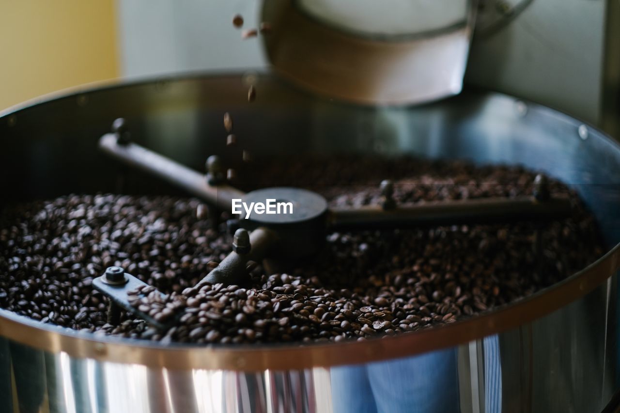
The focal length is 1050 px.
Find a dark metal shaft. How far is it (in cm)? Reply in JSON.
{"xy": [451, 213], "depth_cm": 95.4}
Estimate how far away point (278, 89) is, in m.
1.256
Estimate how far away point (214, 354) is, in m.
0.679
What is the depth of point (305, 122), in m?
1.262
